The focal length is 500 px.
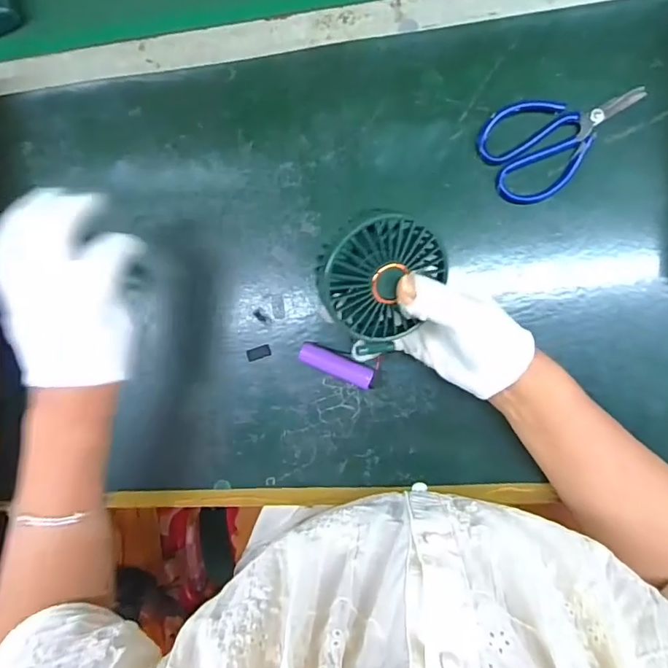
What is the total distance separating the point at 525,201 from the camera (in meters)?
0.418

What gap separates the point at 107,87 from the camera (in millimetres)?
472

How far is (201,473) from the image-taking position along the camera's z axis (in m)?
0.470

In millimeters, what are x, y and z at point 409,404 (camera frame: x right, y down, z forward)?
(66, 61, 437)

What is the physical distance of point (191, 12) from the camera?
553 mm

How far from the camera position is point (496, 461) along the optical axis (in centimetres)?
42.4

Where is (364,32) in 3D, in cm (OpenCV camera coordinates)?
(2.7, -26.5, 44.1)

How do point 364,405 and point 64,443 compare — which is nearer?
point 64,443

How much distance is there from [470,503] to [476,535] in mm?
41

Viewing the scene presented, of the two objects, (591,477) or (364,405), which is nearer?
(591,477)

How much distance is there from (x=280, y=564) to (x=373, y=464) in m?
0.148

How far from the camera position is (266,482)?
45.7 cm

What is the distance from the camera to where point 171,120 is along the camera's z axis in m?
0.463

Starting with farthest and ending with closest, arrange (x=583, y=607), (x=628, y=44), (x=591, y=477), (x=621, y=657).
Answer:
(x=628, y=44), (x=591, y=477), (x=583, y=607), (x=621, y=657)

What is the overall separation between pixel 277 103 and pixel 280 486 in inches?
13.60

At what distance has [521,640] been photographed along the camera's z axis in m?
0.254

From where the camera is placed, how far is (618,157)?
0.405 meters

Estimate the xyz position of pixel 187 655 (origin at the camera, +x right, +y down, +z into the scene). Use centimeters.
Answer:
(-7.5, 16.5, 25.7)

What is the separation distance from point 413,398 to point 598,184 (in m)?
0.233

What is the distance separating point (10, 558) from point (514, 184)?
0.486 meters

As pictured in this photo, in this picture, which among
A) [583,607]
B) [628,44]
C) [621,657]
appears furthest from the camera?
[628,44]

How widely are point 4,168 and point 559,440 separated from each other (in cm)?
55.9
